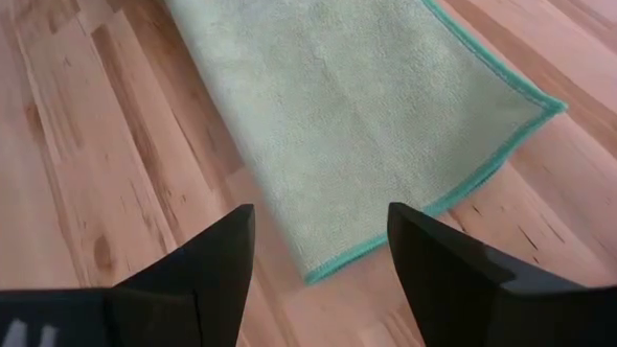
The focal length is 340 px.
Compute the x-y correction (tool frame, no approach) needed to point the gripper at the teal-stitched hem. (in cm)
Right by 13.1 cm, up by 1.9 cm
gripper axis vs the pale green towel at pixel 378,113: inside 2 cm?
Nope
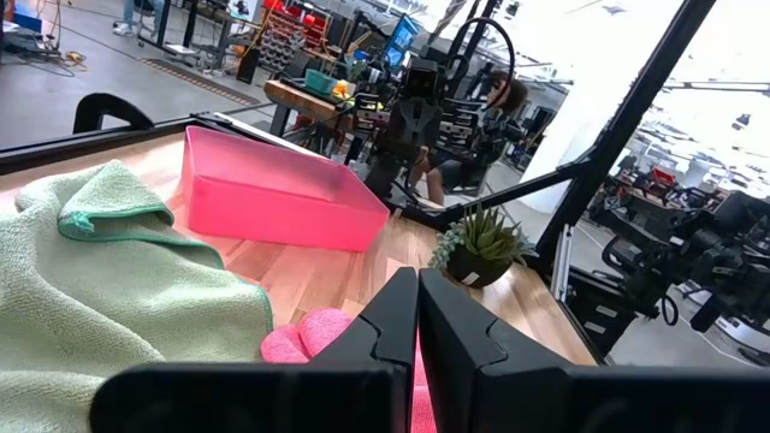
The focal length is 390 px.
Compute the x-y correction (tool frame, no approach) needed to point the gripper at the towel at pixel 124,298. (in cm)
Left by 19.8 cm, down by 9.0 cm
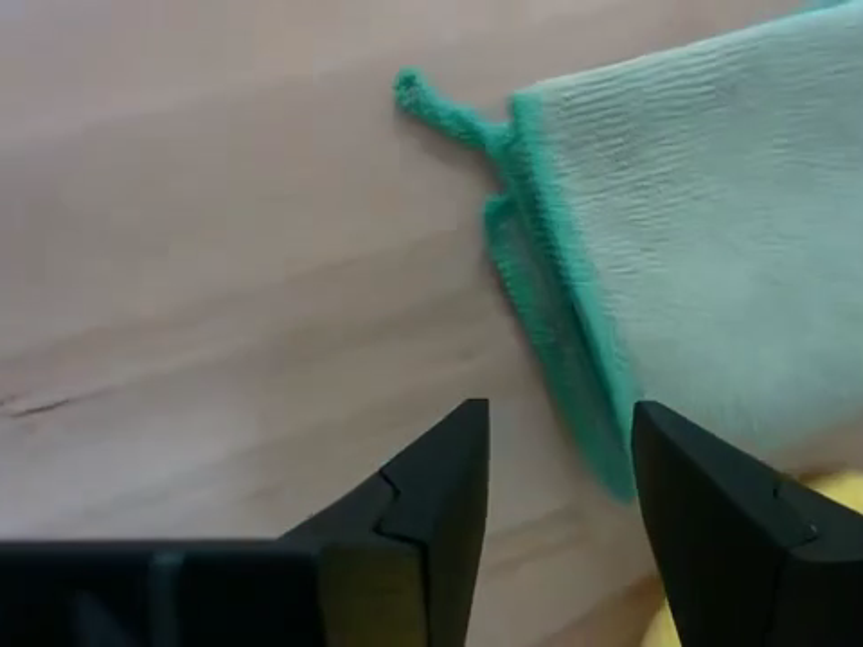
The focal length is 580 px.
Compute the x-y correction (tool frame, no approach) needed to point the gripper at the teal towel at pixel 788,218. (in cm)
Right by 6.4 cm, up by 3.0 cm
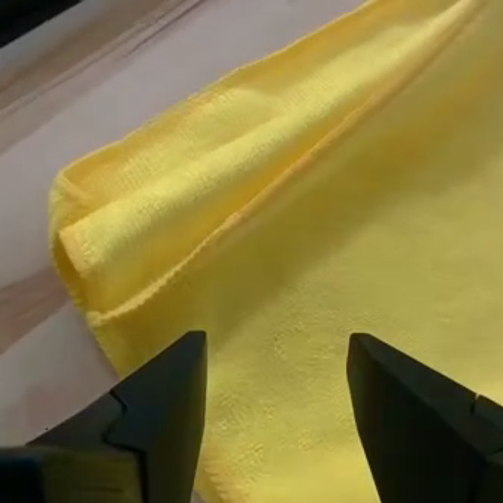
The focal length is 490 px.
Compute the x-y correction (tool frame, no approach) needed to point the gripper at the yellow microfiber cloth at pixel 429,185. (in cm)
Right by 6.2 cm, up by 2.3 cm
